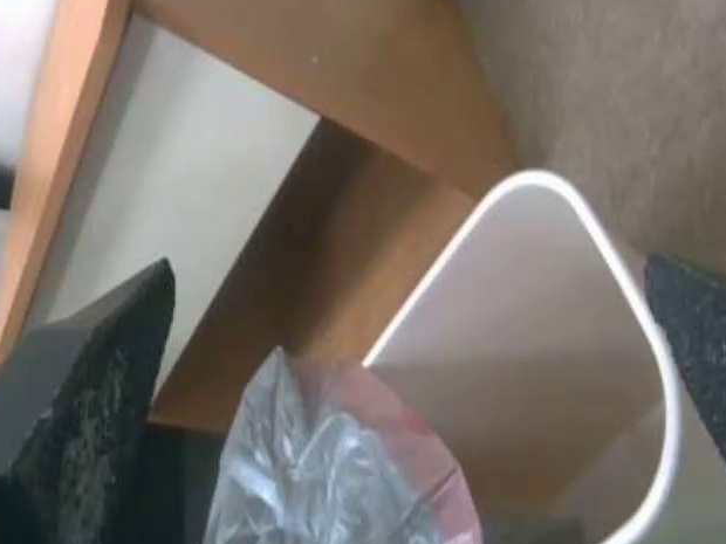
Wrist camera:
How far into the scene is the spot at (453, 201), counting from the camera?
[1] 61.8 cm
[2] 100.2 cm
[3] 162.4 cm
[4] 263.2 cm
1
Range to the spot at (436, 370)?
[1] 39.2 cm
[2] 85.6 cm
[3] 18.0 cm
1
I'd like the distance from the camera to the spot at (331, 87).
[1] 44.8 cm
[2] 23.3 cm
1
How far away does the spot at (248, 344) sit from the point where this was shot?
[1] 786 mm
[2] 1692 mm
1
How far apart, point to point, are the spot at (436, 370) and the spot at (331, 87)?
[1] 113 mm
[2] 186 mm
2
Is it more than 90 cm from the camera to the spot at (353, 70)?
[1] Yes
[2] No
2
